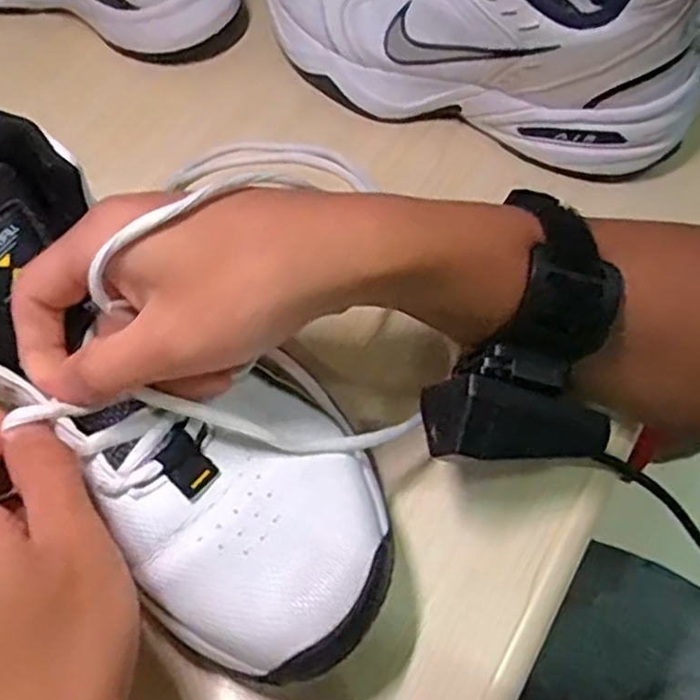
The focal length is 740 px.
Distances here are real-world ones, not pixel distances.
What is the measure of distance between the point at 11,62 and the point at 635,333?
47.4 cm

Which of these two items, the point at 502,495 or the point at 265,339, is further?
the point at 502,495

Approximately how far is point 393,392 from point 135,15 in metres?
0.298

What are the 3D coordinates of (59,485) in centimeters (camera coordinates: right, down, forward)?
(-9.2, 4.2, 23.4)

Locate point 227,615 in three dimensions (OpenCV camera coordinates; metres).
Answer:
(-0.041, 0.087, 0.252)

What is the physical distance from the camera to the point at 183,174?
0.416 metres

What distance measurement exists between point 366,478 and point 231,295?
97mm

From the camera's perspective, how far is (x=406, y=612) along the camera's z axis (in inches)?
11.86

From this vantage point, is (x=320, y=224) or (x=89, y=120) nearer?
(x=320, y=224)

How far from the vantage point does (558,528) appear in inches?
12.37

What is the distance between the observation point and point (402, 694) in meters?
0.289

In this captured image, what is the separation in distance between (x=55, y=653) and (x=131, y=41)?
1.291ft

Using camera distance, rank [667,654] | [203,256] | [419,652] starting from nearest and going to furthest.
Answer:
[203,256]
[419,652]
[667,654]

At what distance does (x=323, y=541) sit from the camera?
0.856 feet

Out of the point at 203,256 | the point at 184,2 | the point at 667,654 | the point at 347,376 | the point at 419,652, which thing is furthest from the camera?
the point at 667,654

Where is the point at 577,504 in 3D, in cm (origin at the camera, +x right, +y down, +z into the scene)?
(9.4, 6.3, 31.7)

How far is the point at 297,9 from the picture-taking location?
438 mm

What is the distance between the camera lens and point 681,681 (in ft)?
1.579

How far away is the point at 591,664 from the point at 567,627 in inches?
0.96

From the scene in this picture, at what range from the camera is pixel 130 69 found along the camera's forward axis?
0.488 meters

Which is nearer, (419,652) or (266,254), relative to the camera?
(266,254)

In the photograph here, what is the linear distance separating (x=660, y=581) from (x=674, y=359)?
1.000 ft

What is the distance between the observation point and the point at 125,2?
1.464 ft
